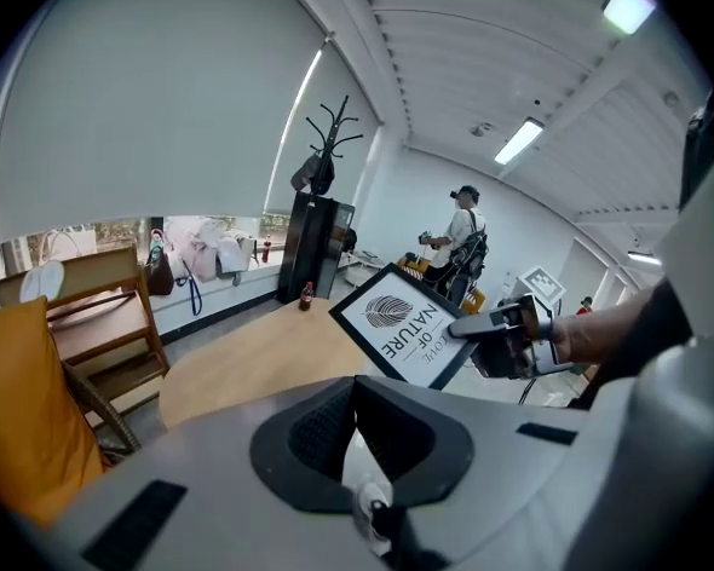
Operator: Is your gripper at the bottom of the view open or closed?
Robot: The black jaws look open, with a gap between them.
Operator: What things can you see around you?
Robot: I can see a wooden table, a small bottle, a framed sign, a coat rack, a person wearing a backpack, bags on the windowsill and an orange cushion.
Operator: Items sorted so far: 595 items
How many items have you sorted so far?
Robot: 595 items
Operator: what depth is the surface at (356, 249) at
A rough figure will do.
Robot: Roughly 3.3 metres.
Operator: Say whether the surface at (381, 177) sits closer to the lens than the tabletop @ (251, 364) does. Return a boolean.
Robot: false
Operator: Please verify whether the lens is less than 1.4 metres from the surface at (513, 225). Return a boolean.
Robot: false
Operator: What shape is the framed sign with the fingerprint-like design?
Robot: Rectangular
